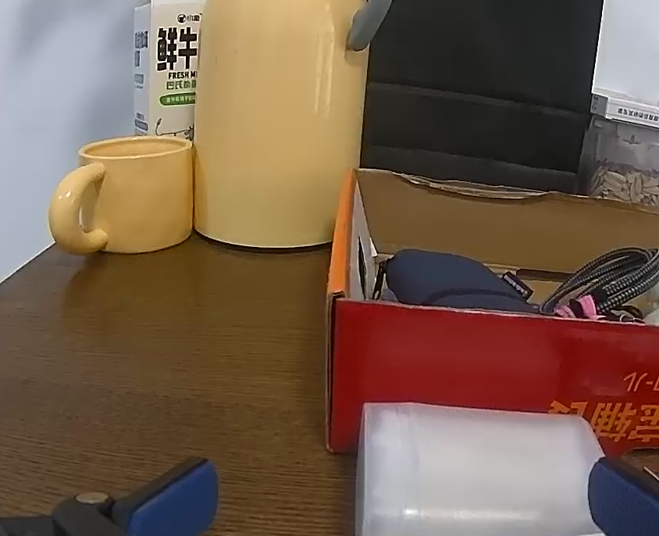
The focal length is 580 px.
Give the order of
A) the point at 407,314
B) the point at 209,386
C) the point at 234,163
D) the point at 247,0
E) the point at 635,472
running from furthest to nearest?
the point at 234,163 → the point at 247,0 → the point at 209,386 → the point at 407,314 → the point at 635,472

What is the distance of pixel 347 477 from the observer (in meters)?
0.220

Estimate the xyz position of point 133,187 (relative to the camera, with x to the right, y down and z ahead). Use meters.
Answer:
(-0.149, -0.062, 0.421)

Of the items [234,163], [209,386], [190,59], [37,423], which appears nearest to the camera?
[37,423]

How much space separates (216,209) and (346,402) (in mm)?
272

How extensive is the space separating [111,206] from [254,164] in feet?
0.377

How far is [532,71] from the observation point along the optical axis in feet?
1.717

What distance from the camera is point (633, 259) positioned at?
0.321 meters

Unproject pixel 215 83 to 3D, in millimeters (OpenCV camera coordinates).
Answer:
(-89, -141, 425)

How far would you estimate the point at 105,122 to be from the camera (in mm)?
699

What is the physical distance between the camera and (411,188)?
1.365 feet

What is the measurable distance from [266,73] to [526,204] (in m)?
0.214

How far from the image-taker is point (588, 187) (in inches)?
22.23

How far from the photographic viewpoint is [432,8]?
523mm

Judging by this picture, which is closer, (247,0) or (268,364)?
(268,364)

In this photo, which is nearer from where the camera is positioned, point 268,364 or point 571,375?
point 571,375

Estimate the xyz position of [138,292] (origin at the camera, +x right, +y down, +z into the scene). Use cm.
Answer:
(-12.8, 1.5, 37.5)

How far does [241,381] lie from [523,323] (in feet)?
0.478

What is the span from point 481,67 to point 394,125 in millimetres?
103

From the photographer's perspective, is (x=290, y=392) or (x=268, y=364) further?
(x=268, y=364)

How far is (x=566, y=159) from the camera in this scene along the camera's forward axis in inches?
21.45

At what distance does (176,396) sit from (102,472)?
0.200 feet

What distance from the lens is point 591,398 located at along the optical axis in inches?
8.37
